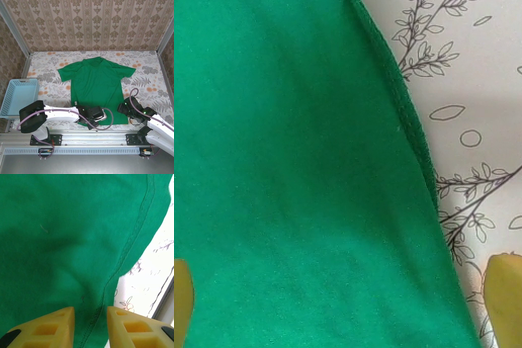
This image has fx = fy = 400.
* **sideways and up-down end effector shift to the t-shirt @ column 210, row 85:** Left: 5 cm, up: 2 cm.
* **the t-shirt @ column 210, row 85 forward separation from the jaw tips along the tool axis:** 8 cm.
